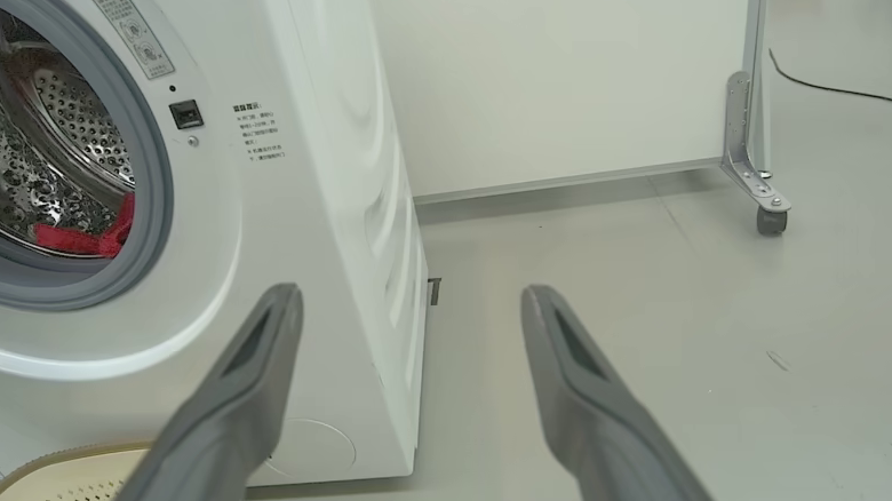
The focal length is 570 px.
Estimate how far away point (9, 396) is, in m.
0.583
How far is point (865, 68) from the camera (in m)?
1.335
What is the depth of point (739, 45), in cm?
86.8
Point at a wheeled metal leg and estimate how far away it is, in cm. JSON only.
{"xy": [772, 214], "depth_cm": 85.4}
